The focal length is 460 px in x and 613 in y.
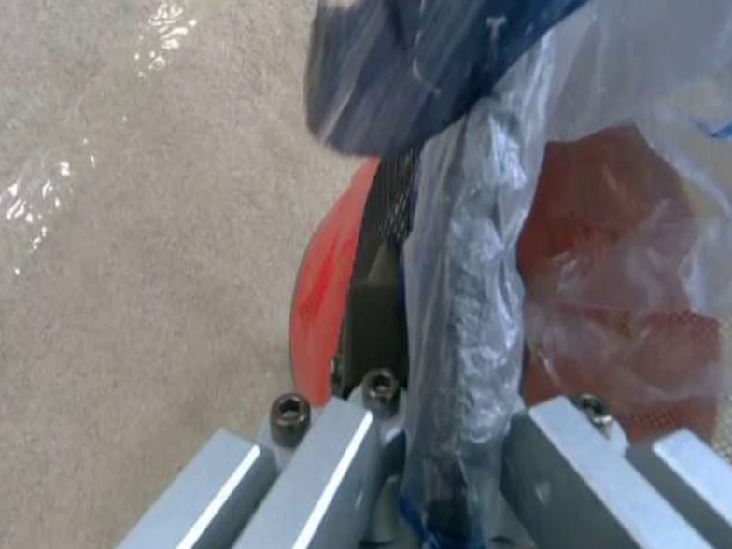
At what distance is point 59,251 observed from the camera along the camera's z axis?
1.197ft

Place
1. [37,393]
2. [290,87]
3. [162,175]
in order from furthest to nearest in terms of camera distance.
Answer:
[290,87], [162,175], [37,393]

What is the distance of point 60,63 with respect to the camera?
394mm

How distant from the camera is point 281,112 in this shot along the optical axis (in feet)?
1.520

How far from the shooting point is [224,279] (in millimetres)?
409

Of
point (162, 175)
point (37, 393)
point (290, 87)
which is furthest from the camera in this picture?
point (290, 87)

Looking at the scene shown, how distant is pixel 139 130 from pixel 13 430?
207mm

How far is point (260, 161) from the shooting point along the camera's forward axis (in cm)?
44.4

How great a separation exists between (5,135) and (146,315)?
0.516 feet

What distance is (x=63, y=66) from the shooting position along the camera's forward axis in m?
0.395

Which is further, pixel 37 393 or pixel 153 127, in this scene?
pixel 153 127

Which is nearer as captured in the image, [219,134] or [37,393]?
[37,393]

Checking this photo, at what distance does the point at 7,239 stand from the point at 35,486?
145 mm

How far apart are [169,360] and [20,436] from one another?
0.109m

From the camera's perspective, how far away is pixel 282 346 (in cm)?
41.6

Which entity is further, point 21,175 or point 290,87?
point 290,87

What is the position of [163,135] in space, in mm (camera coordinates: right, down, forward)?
(-185, -95, 414)

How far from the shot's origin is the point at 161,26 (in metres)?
0.434

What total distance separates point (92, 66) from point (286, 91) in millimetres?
175

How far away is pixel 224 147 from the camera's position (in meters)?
0.433

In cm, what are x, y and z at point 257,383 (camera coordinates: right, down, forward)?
(-9.6, 7.2, 40.1)

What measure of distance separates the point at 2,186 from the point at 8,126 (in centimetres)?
4.0

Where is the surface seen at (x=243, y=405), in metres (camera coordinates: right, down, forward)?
(-0.106, 0.085, 0.393)
